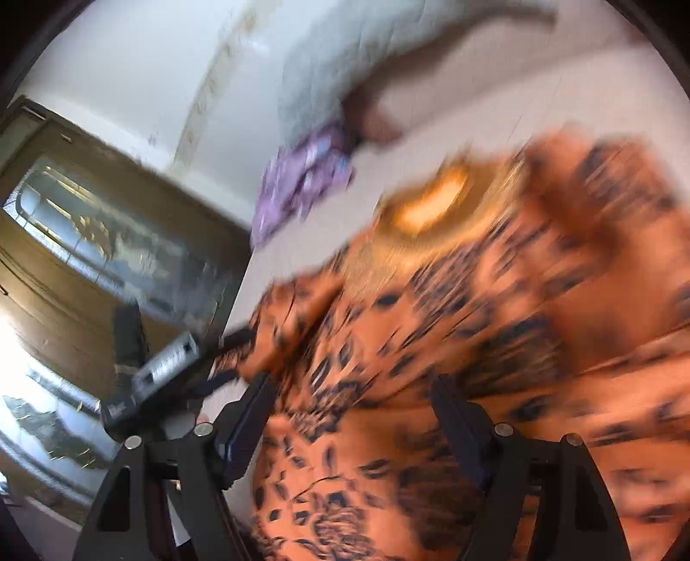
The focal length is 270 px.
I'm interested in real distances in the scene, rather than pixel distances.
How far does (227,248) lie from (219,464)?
4.179ft

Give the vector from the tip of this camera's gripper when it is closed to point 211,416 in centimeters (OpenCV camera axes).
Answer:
(-27.7, 19.0, 31.4)

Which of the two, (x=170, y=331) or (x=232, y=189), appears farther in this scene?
(x=232, y=189)

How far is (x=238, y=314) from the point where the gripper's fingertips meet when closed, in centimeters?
56.4

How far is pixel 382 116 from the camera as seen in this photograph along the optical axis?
0.43 metres

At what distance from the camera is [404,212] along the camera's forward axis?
0.26m

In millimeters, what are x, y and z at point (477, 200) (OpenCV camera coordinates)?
(104, -85, 187)

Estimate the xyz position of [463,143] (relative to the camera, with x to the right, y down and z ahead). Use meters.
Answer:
(0.149, -0.208, 0.278)

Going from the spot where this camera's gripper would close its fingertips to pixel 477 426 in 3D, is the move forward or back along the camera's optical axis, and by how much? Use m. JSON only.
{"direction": "back", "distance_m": 0.054}

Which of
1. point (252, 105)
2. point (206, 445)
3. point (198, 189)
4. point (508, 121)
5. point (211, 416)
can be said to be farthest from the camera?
point (198, 189)

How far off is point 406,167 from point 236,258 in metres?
1.05

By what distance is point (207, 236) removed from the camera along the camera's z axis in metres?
1.10

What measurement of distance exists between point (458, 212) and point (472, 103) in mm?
311

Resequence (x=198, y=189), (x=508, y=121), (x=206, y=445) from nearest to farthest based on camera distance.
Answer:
(x=206, y=445)
(x=508, y=121)
(x=198, y=189)

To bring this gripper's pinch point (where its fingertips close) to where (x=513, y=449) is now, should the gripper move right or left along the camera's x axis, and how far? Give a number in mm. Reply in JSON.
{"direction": "right", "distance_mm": 49}

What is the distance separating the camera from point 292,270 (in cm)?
47.2

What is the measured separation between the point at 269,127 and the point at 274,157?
0.14m

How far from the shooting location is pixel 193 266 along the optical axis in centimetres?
104.5

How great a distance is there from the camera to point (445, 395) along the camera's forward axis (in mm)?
96

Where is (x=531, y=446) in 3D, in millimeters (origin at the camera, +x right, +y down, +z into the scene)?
(60, 47, 62)

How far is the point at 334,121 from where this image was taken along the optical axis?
1.682ft

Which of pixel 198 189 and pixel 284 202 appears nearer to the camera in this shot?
pixel 284 202

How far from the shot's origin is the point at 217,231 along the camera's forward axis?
3.749 feet

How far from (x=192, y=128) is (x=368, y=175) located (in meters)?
0.94

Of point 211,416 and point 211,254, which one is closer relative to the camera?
point 211,416

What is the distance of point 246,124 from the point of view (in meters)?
0.78

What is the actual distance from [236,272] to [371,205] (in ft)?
3.24
